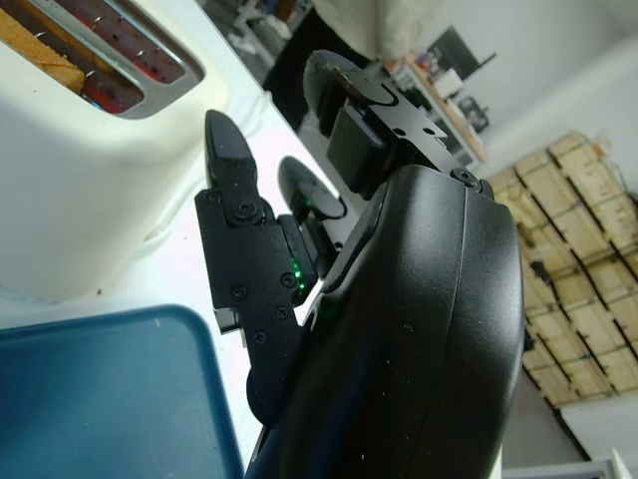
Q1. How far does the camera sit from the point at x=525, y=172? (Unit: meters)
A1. About 2.34 m

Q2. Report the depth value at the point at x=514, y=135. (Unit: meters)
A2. About 2.64 m

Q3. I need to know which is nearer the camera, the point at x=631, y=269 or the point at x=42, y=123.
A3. The point at x=42, y=123

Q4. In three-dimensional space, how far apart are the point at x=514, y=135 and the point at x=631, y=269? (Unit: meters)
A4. About 1.36 m

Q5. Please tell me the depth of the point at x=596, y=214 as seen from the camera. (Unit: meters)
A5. About 2.15 m

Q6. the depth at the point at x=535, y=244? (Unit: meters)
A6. About 2.35 m

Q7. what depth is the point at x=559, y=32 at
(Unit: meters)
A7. About 2.40 m

